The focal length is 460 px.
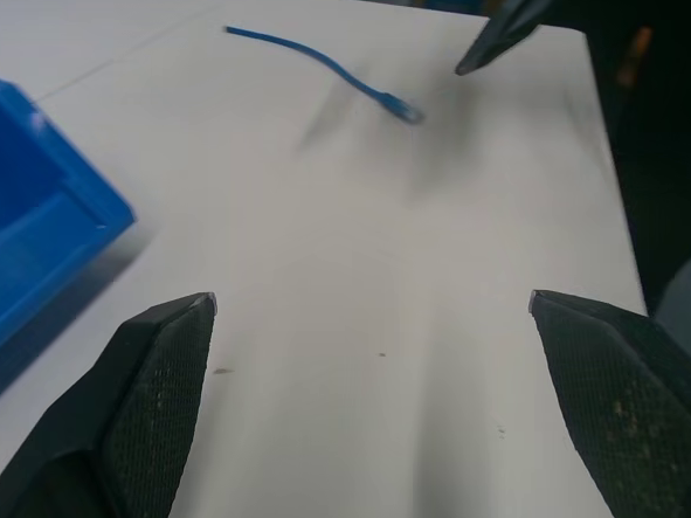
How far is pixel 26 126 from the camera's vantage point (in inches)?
6.71

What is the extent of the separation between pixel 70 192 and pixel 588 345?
18.4cm

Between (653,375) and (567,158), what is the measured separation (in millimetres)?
275

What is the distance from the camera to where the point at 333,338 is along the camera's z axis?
191mm

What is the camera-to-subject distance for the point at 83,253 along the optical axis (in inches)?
7.02

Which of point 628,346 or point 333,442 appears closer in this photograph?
point 628,346

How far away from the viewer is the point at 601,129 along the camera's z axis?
0.337 meters

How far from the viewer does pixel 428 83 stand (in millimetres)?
385

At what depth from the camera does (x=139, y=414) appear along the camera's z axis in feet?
0.212

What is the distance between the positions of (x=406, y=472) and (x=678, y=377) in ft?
0.352

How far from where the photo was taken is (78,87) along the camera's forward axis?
36.1 centimetres

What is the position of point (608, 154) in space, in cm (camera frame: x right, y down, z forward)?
(17.7, -7.0, 31.2)

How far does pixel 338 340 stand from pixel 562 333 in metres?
0.112

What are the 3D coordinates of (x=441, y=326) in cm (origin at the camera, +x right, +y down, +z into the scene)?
(4.1, 2.9, 19.8)

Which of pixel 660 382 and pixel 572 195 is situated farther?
pixel 572 195

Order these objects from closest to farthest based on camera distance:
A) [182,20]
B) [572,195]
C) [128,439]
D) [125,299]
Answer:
[128,439] → [125,299] → [572,195] → [182,20]

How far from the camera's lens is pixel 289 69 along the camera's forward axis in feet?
1.309

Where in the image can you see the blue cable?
(320, 61)
